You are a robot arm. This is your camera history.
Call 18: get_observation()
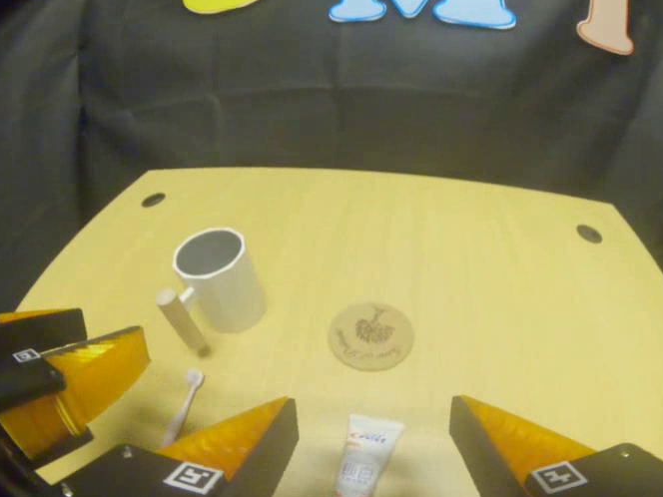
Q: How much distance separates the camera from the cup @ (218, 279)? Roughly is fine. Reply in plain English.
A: 28 centimetres or so.
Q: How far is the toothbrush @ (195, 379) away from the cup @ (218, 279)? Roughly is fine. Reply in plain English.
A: Estimated: 12 centimetres.
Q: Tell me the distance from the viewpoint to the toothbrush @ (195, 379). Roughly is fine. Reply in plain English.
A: 28 centimetres from the camera.
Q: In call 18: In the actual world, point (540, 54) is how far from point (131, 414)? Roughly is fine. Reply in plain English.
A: roughly 89 centimetres
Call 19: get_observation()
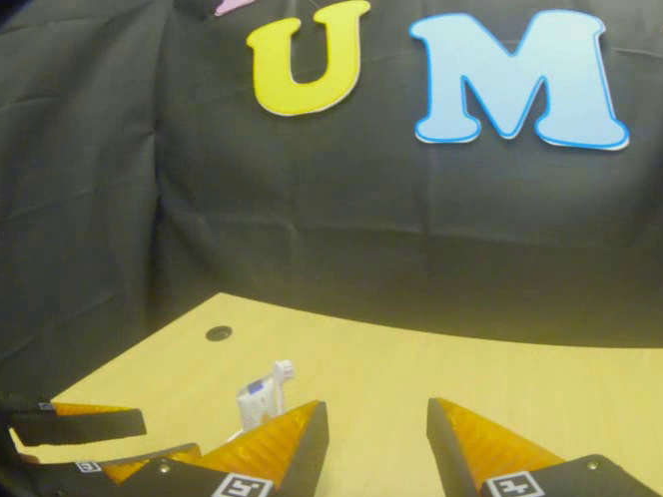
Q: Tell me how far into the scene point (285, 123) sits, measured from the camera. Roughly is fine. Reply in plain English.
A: The camera is 66 centimetres from point (285, 123).
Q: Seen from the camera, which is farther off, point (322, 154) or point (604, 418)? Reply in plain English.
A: I think point (322, 154).
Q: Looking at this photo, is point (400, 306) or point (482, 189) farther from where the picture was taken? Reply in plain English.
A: It's point (400, 306).
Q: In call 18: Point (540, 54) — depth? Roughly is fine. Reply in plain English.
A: Around 41 centimetres.
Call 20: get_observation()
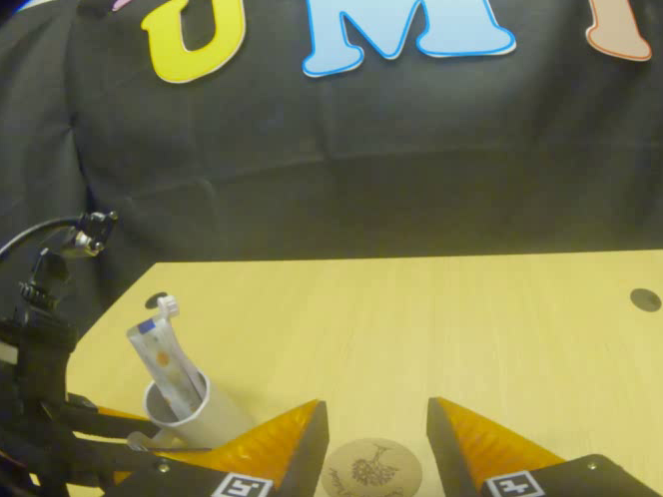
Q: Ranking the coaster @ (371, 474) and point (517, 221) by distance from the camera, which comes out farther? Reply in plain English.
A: Point (517, 221) lies farther out.
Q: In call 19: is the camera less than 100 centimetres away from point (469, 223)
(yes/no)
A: yes
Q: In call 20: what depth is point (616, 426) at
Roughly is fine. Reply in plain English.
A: 17 centimetres.
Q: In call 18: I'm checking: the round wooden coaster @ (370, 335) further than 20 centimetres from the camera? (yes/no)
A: yes
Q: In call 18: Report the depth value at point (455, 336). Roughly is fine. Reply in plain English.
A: Approximately 32 centimetres.
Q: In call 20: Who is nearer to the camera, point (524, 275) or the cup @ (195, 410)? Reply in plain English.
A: It looks like the cup @ (195, 410) is nearer.
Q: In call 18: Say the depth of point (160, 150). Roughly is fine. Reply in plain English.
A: 78 centimetres, roughly.
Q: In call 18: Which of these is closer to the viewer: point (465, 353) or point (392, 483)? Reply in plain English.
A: Point (392, 483) is closer to the camera.
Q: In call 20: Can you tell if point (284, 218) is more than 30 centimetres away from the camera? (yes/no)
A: yes
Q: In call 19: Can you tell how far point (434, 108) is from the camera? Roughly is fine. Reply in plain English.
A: Estimated at 50 centimetres.
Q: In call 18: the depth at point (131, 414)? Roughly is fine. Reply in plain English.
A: Depth: 25 centimetres.
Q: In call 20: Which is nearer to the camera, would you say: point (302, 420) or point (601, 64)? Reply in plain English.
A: Point (302, 420) is nearer the lens.
